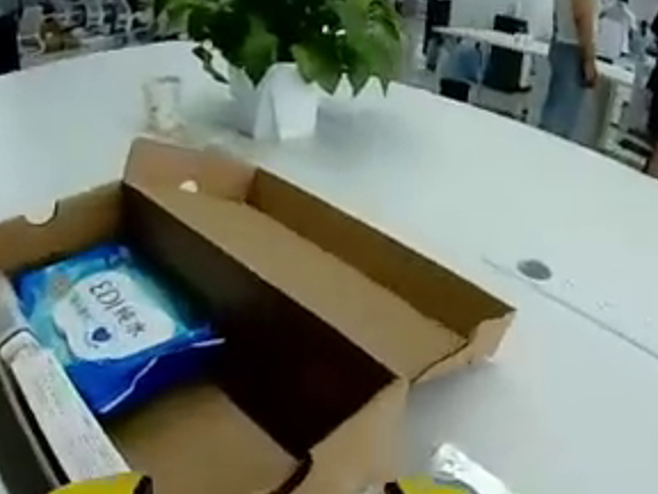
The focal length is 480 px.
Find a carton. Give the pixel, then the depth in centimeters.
(55, 410), 21 cm
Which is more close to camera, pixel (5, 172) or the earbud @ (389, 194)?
Earbud not found
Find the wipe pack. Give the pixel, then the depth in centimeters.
(117, 319), 32 cm
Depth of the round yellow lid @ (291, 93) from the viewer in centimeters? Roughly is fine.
No round yellow lid visible
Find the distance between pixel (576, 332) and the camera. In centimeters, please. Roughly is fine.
40
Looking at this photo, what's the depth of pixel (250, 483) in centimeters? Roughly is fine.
25
